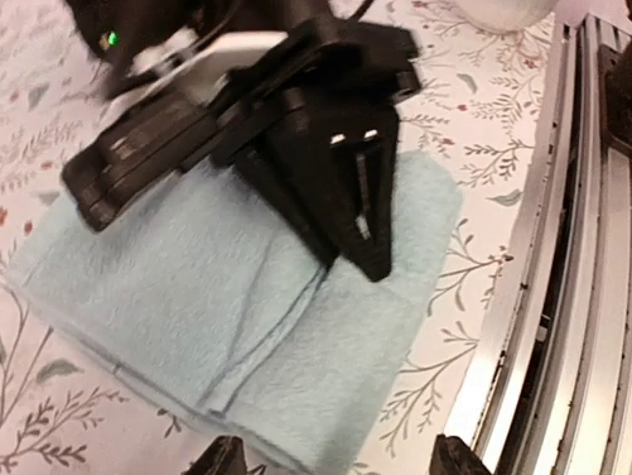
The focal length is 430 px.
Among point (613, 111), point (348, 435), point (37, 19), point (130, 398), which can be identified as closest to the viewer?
point (348, 435)

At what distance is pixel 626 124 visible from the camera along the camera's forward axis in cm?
29.7

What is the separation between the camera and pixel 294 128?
157 mm

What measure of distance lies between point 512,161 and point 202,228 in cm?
20.4

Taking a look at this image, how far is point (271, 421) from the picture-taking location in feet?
0.486

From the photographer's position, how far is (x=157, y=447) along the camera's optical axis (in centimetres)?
16.1

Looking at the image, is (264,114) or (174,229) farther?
(174,229)

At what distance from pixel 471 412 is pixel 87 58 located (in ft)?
1.230

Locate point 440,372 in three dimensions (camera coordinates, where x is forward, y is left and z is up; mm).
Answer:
(187, -58, -62)

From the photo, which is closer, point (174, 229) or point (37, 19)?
point (174, 229)

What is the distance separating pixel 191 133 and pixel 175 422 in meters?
0.120

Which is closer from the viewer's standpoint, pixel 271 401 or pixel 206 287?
pixel 271 401

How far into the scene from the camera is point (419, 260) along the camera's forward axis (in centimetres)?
19.5

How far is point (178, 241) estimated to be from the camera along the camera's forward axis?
215 millimetres

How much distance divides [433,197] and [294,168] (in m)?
0.090

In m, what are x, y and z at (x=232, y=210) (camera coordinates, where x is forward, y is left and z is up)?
(0.224, 0.044, 0.014)

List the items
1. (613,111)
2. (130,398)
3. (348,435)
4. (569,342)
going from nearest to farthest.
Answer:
(348,435) < (130,398) < (569,342) < (613,111)

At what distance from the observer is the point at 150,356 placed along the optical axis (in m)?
0.183

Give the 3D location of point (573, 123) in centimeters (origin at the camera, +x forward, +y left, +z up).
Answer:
(30.6, -21.3, 9.6)

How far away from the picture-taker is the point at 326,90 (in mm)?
165

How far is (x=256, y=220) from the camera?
0.720ft

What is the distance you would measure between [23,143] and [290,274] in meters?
0.221
